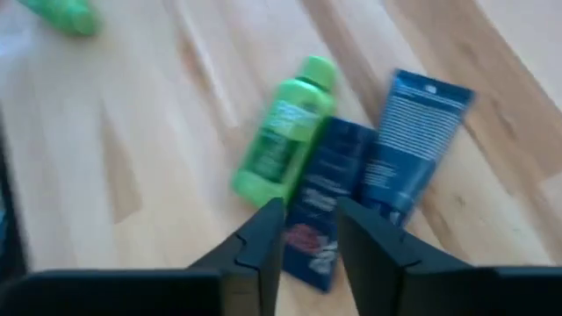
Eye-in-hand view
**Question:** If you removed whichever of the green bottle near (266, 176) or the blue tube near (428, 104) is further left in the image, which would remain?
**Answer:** The blue tube.

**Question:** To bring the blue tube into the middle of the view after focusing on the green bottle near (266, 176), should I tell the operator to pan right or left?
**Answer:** Right.

